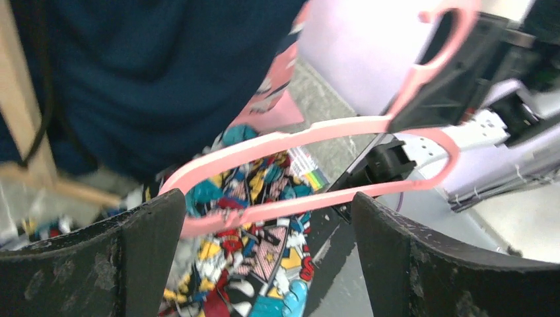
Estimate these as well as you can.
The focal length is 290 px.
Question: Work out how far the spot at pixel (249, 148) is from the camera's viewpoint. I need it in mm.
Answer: 204 millimetres.

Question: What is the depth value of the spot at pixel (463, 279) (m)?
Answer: 0.058 metres.

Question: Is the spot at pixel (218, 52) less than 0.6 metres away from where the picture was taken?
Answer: Yes.

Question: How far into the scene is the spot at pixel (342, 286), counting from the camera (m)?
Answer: 0.508 metres.

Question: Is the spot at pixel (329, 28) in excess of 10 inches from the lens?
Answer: Yes.

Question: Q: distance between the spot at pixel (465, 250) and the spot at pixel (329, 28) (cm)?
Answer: 85.0 centimetres.

